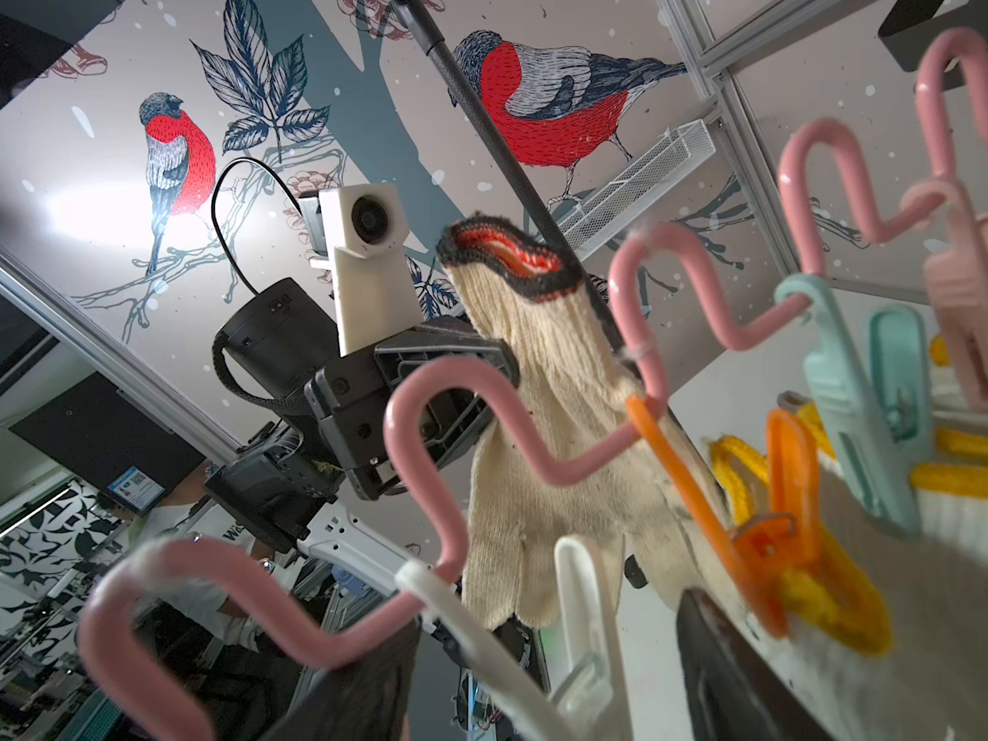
- tool tip to the off-white knit glove near (523, 294) along axis: 3.1 inches
- side shift to align with the off-white knit glove near (523, 294): left: 0.3 inches
- the off-white knit glove near (523, 294) up/down offset (gripper frame): up: 1.7 inches
